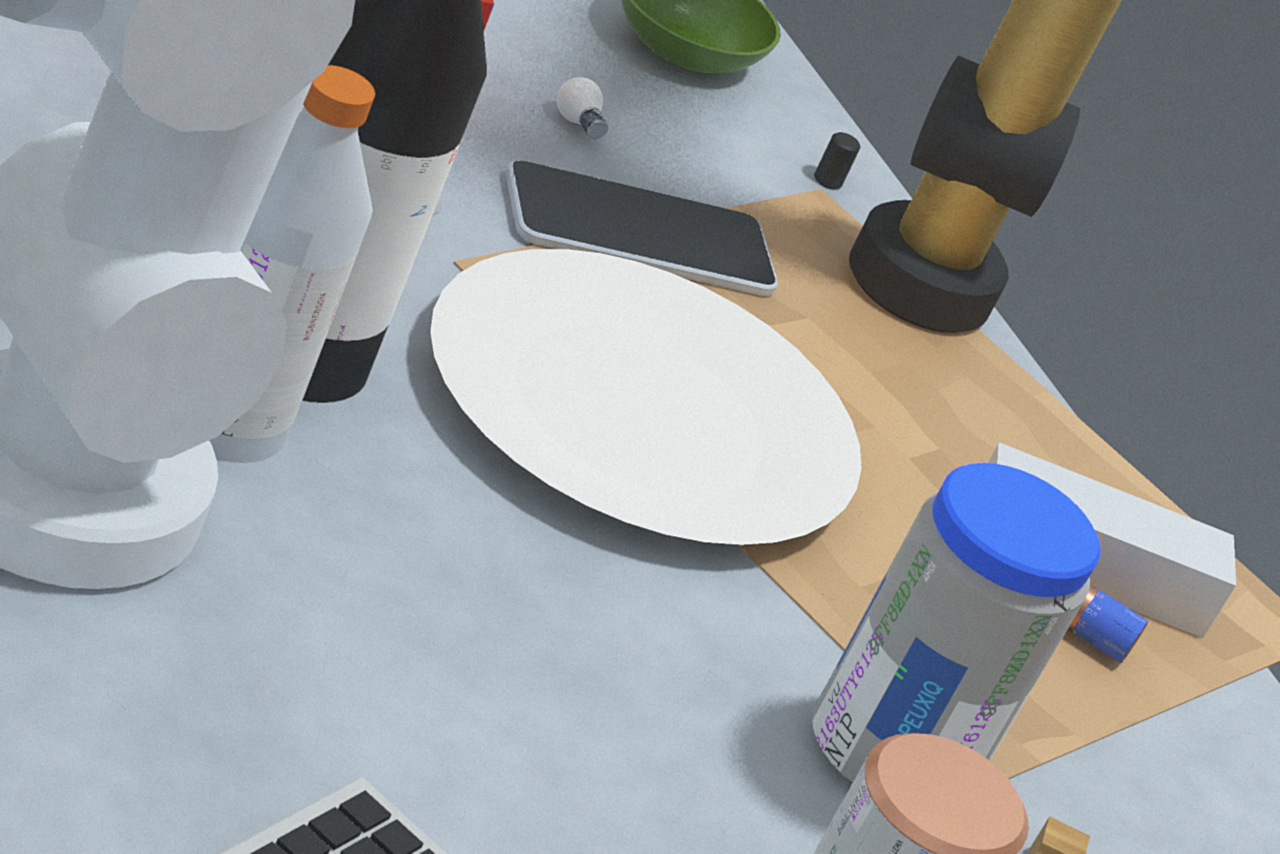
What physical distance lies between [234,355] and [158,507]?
3.50 inches

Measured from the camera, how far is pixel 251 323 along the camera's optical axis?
4.230ft

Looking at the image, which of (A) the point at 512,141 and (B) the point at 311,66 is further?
(A) the point at 512,141

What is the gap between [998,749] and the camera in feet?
4.862

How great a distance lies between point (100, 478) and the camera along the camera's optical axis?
52.31 inches

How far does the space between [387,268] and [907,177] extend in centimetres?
196.6

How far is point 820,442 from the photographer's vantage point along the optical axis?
1.615 meters

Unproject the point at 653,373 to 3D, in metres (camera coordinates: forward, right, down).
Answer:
(1.625, 0.007, -0.029)

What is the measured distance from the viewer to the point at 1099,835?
1.460m

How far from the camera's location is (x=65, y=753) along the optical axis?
1.253 m

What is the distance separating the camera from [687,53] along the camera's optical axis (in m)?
1.889

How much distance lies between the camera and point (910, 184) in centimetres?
336.6

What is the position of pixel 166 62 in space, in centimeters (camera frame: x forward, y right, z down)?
(116.7, -18.1, -14.0)

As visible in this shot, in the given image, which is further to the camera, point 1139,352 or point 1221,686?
point 1139,352

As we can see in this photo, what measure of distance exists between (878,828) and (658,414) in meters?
0.400

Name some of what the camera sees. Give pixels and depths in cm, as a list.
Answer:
- bowl (705, 32): 196.5 cm
- cylinder (837, 160): 185.6 cm

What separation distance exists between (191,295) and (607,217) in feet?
1.648

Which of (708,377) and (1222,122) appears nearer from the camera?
(708,377)
